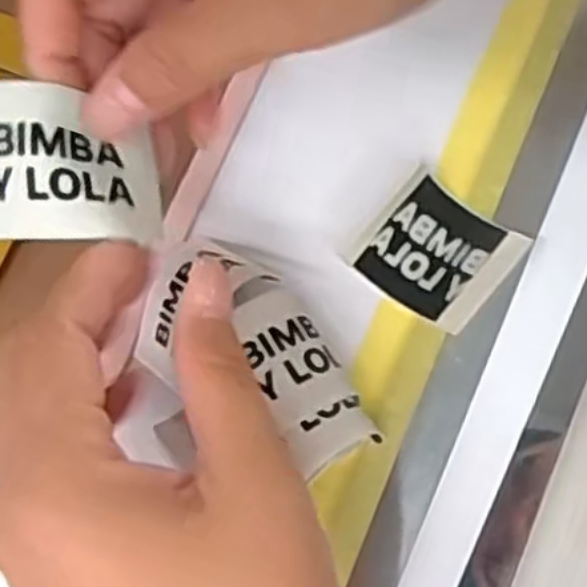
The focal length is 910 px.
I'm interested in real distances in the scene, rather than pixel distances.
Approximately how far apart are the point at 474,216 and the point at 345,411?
0.084m

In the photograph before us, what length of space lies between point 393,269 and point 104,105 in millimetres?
109

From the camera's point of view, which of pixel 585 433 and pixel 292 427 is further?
pixel 585 433

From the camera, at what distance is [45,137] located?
24.4 cm

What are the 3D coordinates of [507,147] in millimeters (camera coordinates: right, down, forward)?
(74, -50, 315)

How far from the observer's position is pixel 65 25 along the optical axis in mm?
245

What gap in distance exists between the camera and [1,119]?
0.803 feet

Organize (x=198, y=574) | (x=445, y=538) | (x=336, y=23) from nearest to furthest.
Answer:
(x=198, y=574) < (x=336, y=23) < (x=445, y=538)

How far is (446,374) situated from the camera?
293 mm

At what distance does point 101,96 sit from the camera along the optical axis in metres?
0.248

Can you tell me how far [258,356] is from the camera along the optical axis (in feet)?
0.901

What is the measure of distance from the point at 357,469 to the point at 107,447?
0.102 meters

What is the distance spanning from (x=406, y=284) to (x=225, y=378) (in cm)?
9.8

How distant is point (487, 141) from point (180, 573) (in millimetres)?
189

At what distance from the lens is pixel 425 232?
306mm

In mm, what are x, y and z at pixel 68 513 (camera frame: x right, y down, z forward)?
(-49, 48, 199)

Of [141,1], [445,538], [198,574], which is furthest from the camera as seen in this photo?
[445,538]

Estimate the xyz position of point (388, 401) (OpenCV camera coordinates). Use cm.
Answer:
(3.1, 3.5, 29.3)

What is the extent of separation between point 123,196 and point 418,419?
11.5 cm

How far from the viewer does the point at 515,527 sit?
22.62 inches

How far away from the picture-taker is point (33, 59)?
0.801ft

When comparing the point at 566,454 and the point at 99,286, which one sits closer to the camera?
the point at 99,286

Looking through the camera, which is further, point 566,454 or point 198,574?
point 566,454
